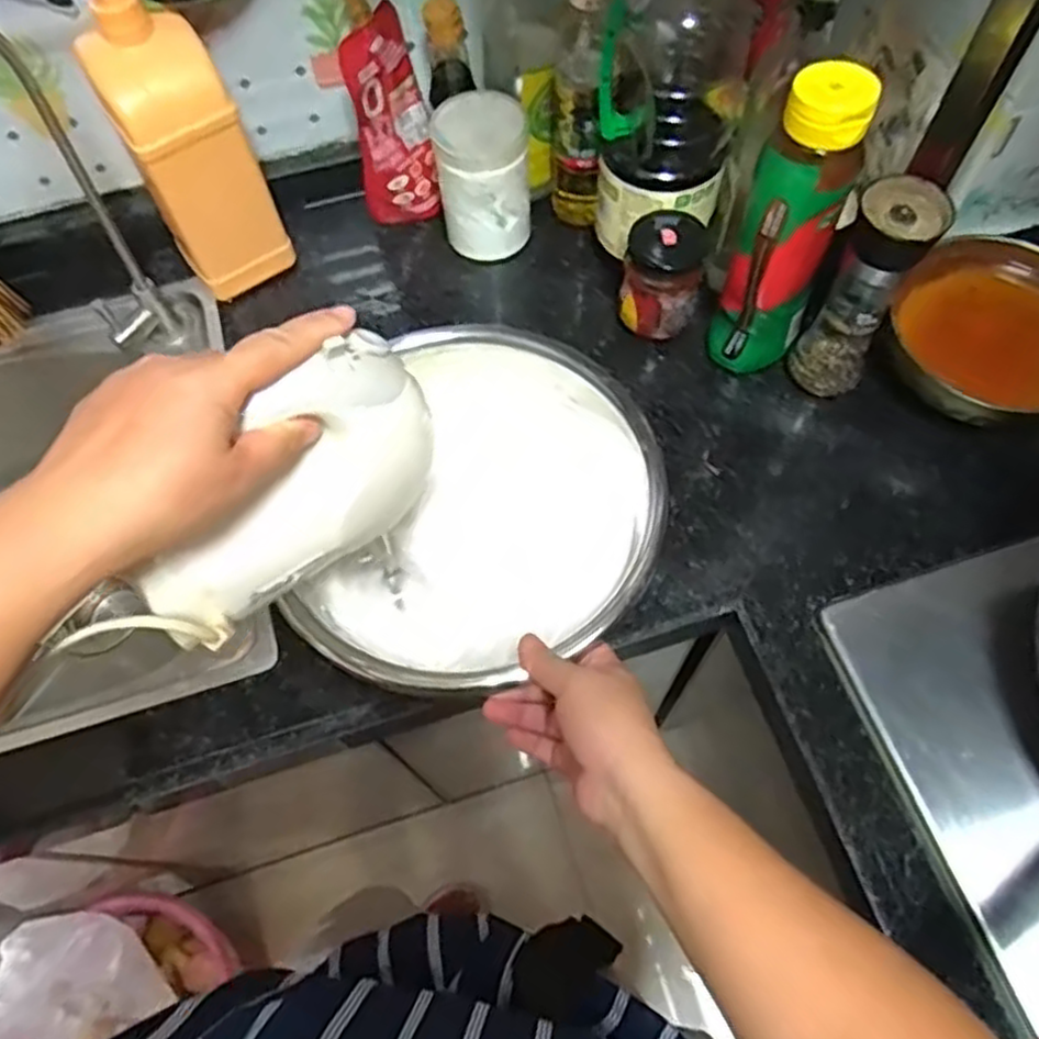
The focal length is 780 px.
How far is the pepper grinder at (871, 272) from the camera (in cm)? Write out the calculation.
Endpoints: (925, 179), (801, 389)
Actual span ≈ 18.9 cm
Span in pixels = √((925 − 801)² + (389 − 179)²) = 244 px
Depth = focal length × actual span ÷ span in pixels = 780 × 18.9 ÷ 244 = 60.4 cm
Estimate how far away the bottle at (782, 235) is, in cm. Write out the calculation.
Endpoints: (848, 59), (727, 371)
Actual span ≈ 25.2 cm
Span in pixels = √((848 − 727)² + (371 − 59)²) = 335 px
Depth = focal length × actual span ÷ span in pixels = 780 × 25.2 ÷ 335 = 58.7 cm
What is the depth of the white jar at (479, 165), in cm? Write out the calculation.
Endpoints: (469, 91), (500, 261)
Actual span ≈ 15.9 cm
Span in pixels = √((500 − 469)² + (261 − 91)²) = 173 px
Depth = focal length × actual span ÷ span in pixels = 780 × 15.9 ÷ 173 = 71.7 cm
